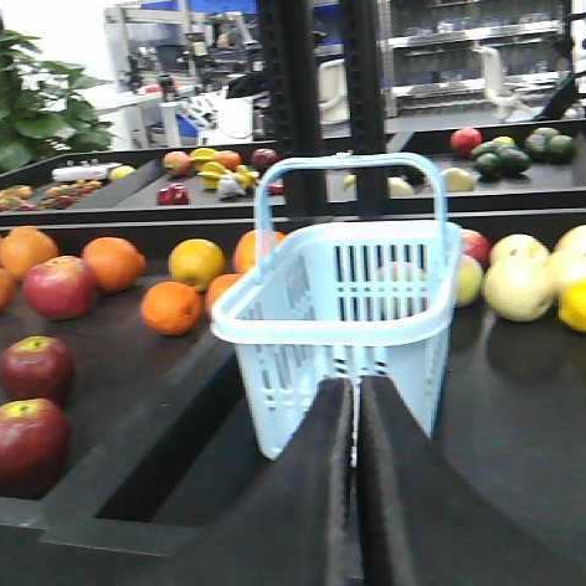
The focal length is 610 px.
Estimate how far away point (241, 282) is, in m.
0.581
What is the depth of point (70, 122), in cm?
282.9
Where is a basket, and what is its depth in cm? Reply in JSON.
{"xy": [293, 376], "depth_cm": 50.5}
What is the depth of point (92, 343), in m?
0.858
